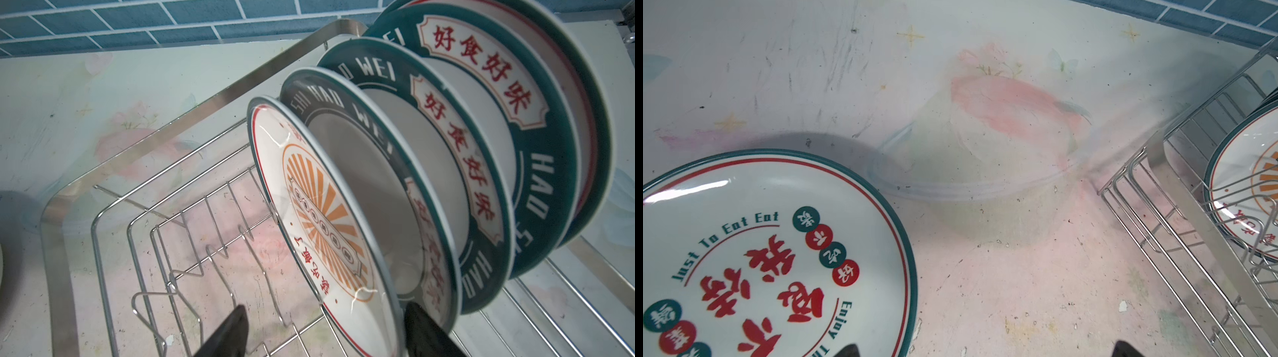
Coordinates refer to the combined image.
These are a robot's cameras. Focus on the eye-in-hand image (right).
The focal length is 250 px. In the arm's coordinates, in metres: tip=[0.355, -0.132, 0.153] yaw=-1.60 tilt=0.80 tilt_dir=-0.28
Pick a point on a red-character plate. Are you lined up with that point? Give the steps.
Red-character plate: pixel (748, 257)
Where the gripper would land, going straight down: (941, 318)
Error right in the picture ≈ -0.142 m
Error up in the picture ≈ 0.044 m
Picture right, in the arm's axes = (cos(yaw), sin(yaw)) = (cos(-1.60), sin(-1.60)) = (-0.029, -1.000)
Picture up, in the arm's axes = (-sin(yaw), cos(yaw)) = (1.000, -0.029)
Move = error right · picture right + error up · picture up = -0.142 · (-0.029, -1.000) + 0.044 · (1.000, -0.029) = (0.048, 0.141) m
Goal = tip + move = (0.355, -0.132) + (0.048, 0.141) = (0.403, 0.009) m
Length of the move = √(0.048² + 0.141²) = 0.149 m
Lined up (within 0.02 m)? 0.149 ≥ 0.02, so no
